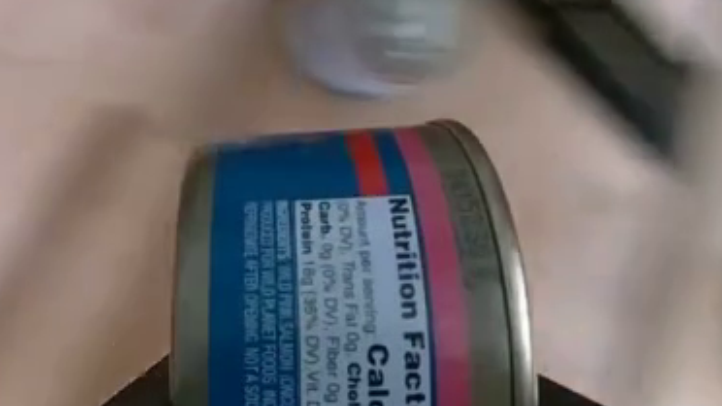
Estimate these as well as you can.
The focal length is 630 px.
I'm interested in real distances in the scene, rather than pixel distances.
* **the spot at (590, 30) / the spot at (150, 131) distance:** 0.331 m
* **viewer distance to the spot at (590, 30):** 0.479 m
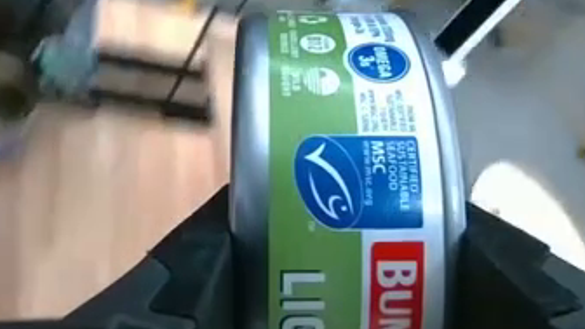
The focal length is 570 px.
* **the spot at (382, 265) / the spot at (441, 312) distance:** 0.012 m
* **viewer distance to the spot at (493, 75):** 2.879 m
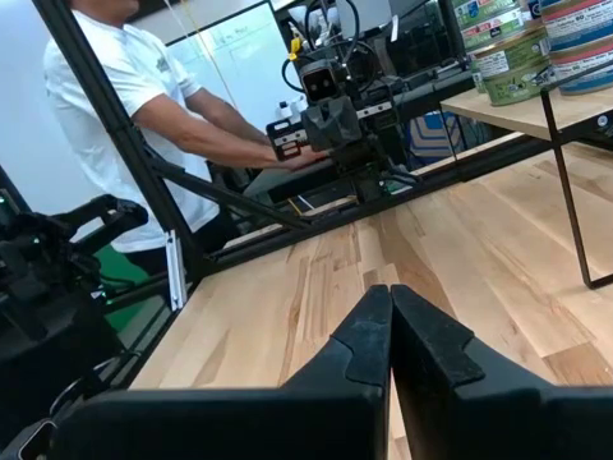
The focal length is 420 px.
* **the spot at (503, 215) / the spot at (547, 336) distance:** 0.260 m
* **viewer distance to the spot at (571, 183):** 0.531 m
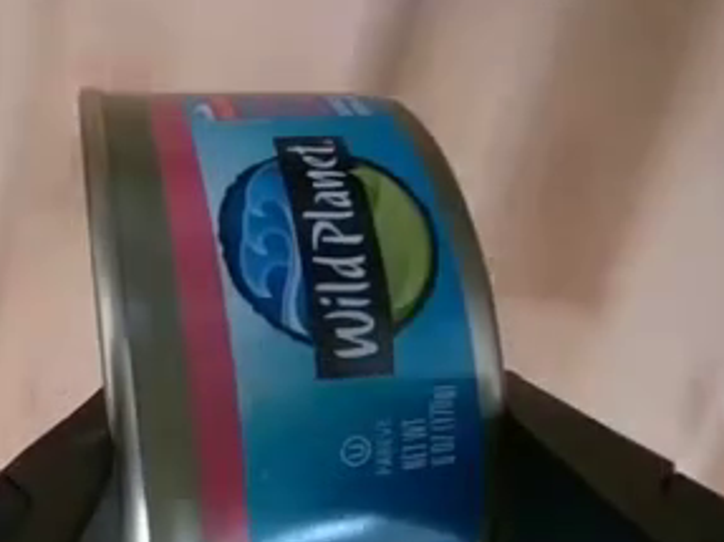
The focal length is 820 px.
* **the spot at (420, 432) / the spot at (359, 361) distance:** 0.010 m
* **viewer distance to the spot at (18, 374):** 0.252 m
